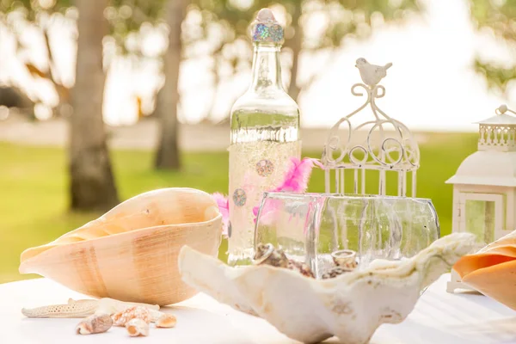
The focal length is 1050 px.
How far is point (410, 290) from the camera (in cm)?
90.3
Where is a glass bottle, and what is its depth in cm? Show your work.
Location: (259, 138)
Endpoints: (242, 263), (271, 12)
Size in the image = sqrt((271 - 242)^2 + (263 - 12)^2) = 253 px
Real size: about 29.9 cm
Depth = focal length * real size / size in the image = 1050 * 29.9 / 253 = 124.1 cm
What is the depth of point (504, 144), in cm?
124.4
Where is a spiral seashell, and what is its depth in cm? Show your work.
Location: (132, 248)
Endpoints: (21, 272), (220, 220)
Size in the image = sqrt((220 - 21)^2 + (272 - 220)^2) = 206 px
Real size: about 21.5 cm
Depth = focal length * real size / size in the image = 1050 * 21.5 / 206 = 109.6 cm
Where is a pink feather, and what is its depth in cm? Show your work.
Location: (292, 181)
Endpoints: (254, 222), (315, 159)
Size in the image = sqrt((315 - 254)^2 + (222 - 159)^2) = 88 px
Real size: about 9.9 cm
Depth = focal length * real size / size in the image = 1050 * 9.9 / 88 = 118.1 cm
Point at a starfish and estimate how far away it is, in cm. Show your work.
Location: (85, 308)
Endpoints: (21, 311), (156, 304)
Size in the image = sqrt((156 - 21)^2 + (311 - 304)^2) = 135 px
Real size: about 13.7 cm
Depth = focal length * real size / size in the image = 1050 * 13.7 / 135 = 106.6 cm
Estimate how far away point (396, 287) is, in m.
0.899
